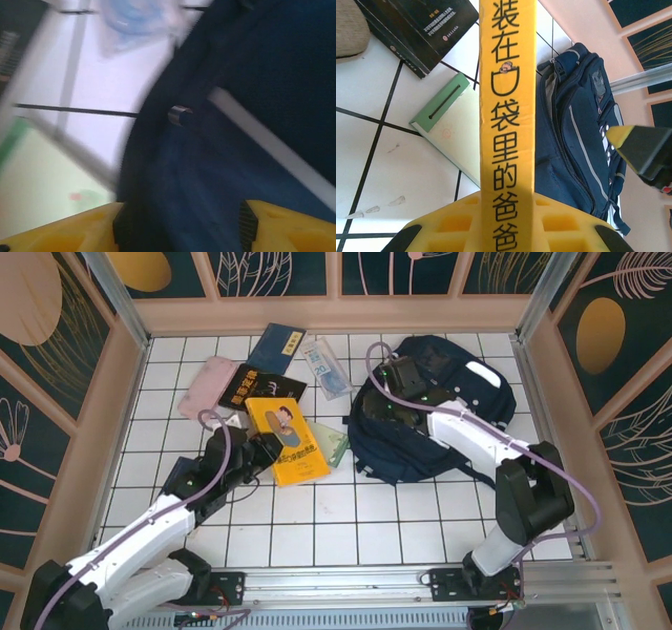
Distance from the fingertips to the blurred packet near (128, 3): 225mm.
